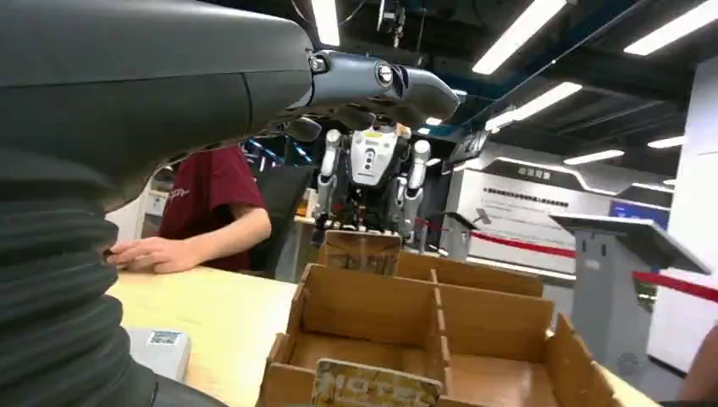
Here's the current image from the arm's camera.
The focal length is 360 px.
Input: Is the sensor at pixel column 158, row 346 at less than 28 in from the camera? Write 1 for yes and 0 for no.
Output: 1
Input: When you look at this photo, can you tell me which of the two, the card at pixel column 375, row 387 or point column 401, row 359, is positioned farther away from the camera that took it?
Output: point column 401, row 359
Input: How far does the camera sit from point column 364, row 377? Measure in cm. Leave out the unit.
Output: 15.5
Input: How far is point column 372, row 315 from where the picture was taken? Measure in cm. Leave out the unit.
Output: 28.0
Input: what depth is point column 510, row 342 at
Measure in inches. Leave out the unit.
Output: 11.2
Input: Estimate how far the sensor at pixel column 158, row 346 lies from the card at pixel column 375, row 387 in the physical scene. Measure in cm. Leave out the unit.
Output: 22.2
